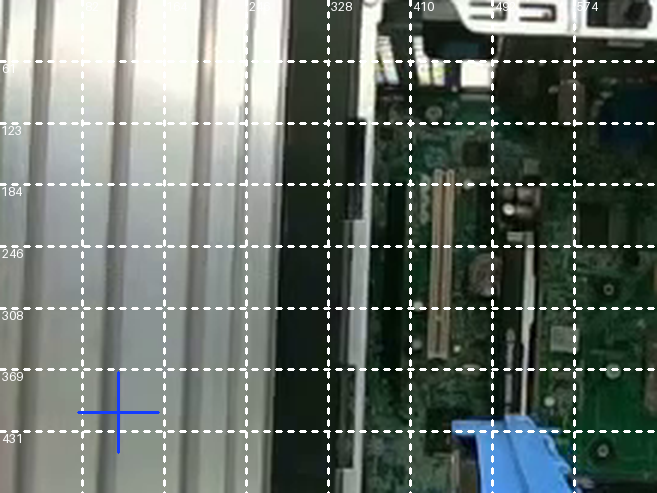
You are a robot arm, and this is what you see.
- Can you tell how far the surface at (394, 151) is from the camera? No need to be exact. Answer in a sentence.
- From the viewpoint of this photo, the surface at (394, 151) is 447 millimetres away.
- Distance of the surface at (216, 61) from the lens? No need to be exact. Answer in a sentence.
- In this image, the depth of the surface at (216, 61) is roughly 481 millimetres.
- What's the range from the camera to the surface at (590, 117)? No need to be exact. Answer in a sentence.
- The surface at (590, 117) lies at roughly 433 millimetres from the camera.
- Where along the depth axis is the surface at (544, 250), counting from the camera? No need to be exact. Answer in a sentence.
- The depth of the surface at (544, 250) is 436 millimetres.
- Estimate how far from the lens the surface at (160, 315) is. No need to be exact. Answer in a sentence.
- Relative to the camera, the surface at (160, 315) sits at a depth of 478 millimetres.
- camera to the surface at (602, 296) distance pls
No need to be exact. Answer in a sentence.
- The depth of the surface at (602, 296) is 432 millimetres.
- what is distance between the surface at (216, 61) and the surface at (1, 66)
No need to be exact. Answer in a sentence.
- The actual distance between the surface at (216, 61) and the surface at (1, 66) is close to 106 millimetres.
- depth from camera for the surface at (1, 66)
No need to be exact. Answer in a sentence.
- As far as I can tell, the surface at (1, 66) is 496 millimetres from the camera.
